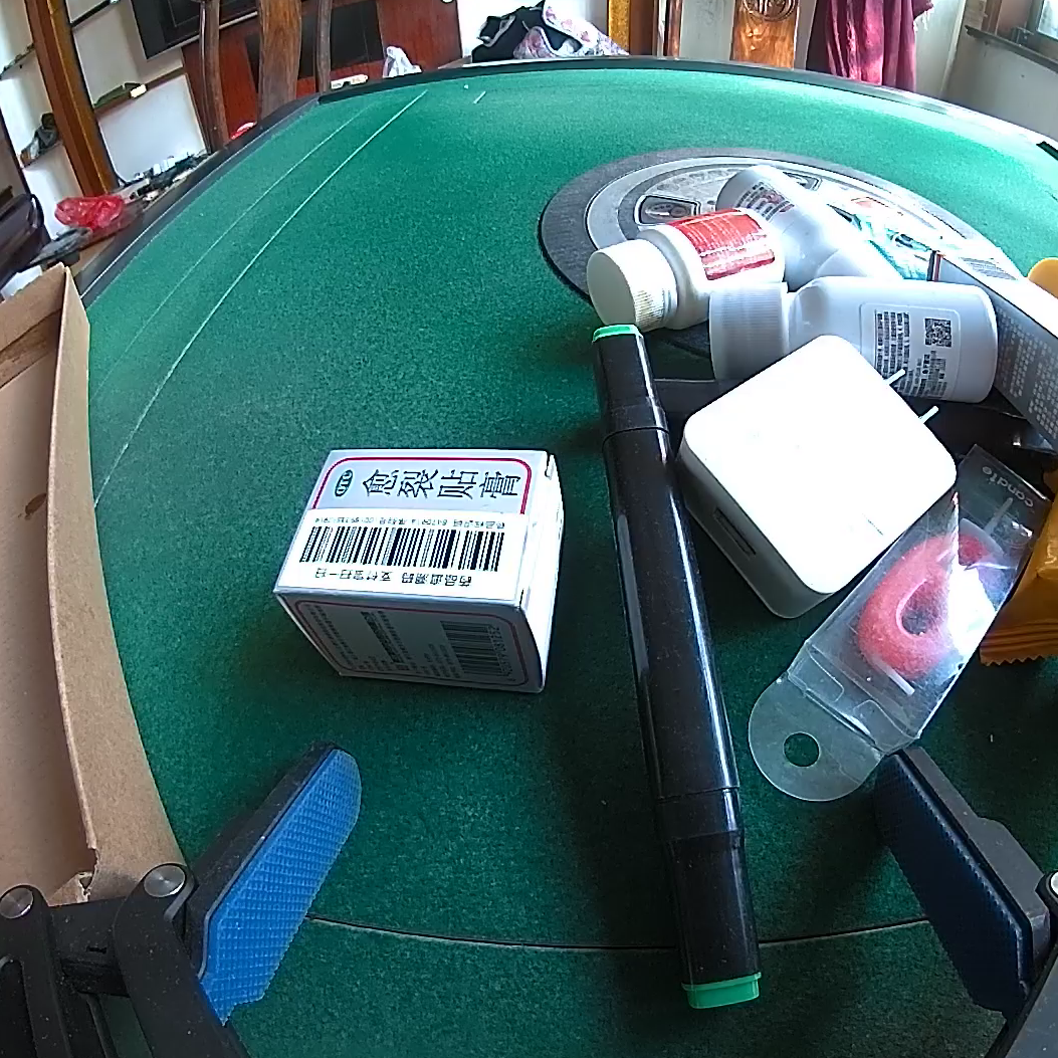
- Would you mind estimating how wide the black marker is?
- 1.3 cm
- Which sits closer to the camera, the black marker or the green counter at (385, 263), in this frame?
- the black marker
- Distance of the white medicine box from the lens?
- 9.7 cm
